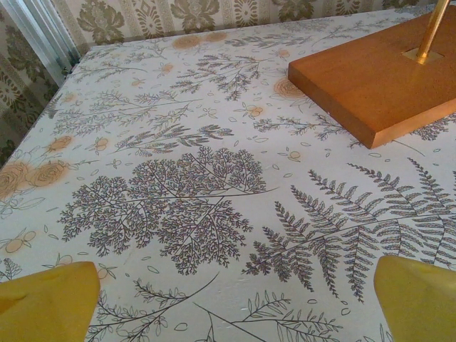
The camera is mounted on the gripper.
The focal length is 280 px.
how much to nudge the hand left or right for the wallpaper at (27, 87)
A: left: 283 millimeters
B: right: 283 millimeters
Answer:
A
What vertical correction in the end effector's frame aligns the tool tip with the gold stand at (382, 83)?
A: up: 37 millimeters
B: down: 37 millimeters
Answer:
A
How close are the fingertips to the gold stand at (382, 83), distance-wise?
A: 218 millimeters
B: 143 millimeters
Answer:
A
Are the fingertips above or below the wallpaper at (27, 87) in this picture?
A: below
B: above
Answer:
A
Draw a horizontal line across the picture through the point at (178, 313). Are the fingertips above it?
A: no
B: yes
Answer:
B
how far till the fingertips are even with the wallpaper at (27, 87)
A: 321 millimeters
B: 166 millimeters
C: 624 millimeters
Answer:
A
